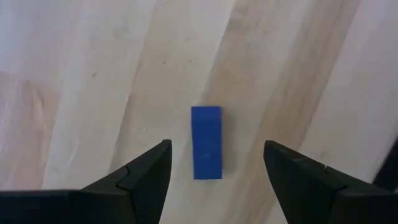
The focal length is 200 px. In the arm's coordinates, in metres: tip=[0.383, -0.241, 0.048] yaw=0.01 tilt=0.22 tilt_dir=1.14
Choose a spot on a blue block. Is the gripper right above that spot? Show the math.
Blue block: pixel (207, 142)
Going straight down, the gripper lands at: (211, 134)
Gap right in the image ≈ -0.002 m
Gap up in the image ≈ -0.006 m
Image right, in the arm's axes = (cos(yaw), sin(yaw)) = (cos(0.01), sin(0.01)) = (1.000, 0.010)
Image up, in the arm's axes = (-sin(yaw), cos(yaw)) = (-0.010, 1.000)
Move = gap right · image right + gap up · image up = -0.002 · (1.000, 0.010) + (-0.006) · (-0.010, 1.000) = (-0.002, -0.006) m
Goal = tip + move = (0.383, -0.241) + (-0.002, -0.006) = (0.381, -0.247) m
Length of the move = √((-0.002)² + (-0.006)²) = 0.006 m
Lined up (within 0.02 m)? 0.006 < 0.02, so yes
